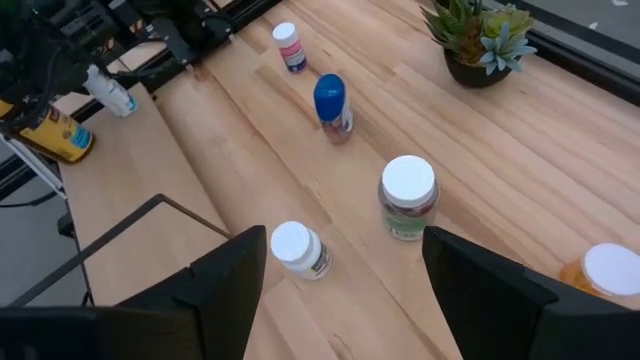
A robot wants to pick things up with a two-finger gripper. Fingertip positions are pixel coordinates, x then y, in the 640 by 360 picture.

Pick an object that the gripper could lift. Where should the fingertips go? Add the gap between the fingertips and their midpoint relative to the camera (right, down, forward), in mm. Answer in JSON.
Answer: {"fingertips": [[280, 273], [321, 227]], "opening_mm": 68, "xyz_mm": [-18, 74, 364]}

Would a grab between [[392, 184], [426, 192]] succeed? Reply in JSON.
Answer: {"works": false, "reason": "too_narrow"}

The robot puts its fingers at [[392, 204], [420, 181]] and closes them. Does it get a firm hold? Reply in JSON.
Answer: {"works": false, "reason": "too_narrow"}

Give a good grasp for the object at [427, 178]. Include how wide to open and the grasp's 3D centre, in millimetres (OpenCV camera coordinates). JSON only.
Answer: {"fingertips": [[368, 195], [449, 194]], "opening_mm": 81, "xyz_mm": [94, 12, 340]}

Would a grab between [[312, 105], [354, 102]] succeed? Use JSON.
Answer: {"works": true}

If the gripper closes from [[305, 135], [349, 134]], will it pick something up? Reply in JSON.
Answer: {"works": false, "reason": "misses"}

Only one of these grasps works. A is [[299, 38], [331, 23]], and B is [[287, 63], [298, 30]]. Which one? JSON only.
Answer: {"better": "B", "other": "finger_hits_object"}

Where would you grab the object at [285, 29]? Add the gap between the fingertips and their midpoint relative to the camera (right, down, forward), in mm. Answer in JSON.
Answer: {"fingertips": [[273, 53], [306, 39]], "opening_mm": 59, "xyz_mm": [-46, -231, 549]}

